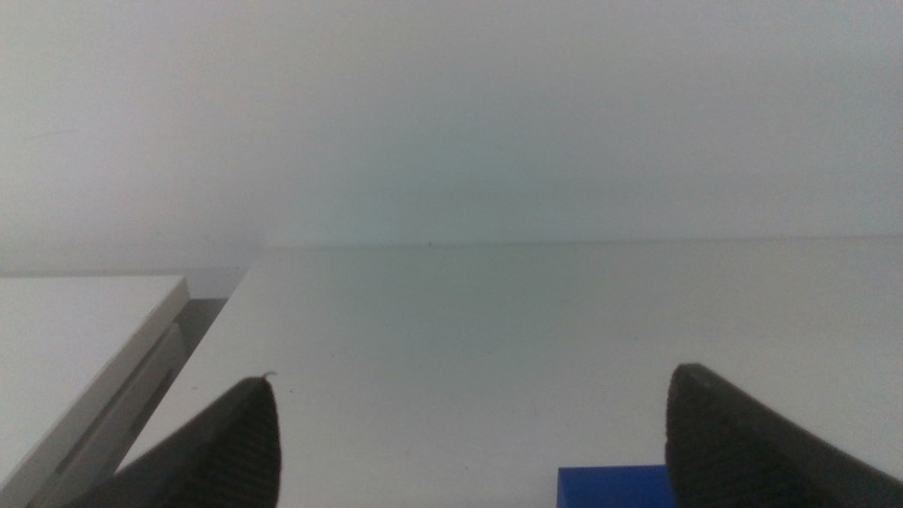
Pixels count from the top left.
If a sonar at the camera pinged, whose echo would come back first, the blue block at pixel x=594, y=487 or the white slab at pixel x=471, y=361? The blue block
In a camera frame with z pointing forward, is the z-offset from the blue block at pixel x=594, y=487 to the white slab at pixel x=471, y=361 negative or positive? Positive
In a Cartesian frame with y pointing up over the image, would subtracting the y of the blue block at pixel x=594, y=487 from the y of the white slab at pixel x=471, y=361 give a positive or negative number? Positive
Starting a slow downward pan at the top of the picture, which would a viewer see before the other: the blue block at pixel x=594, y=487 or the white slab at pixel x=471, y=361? The white slab
